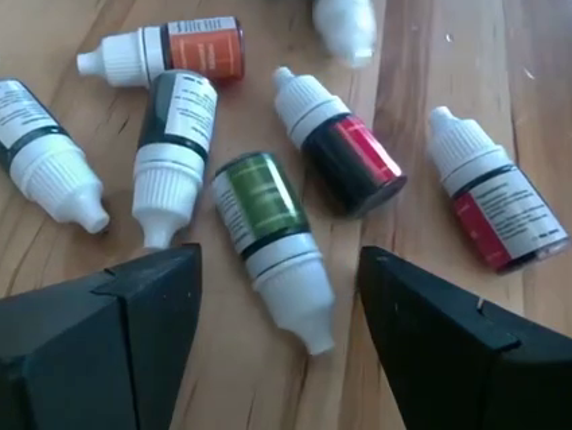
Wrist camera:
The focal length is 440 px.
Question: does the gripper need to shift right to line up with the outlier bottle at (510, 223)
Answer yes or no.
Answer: yes

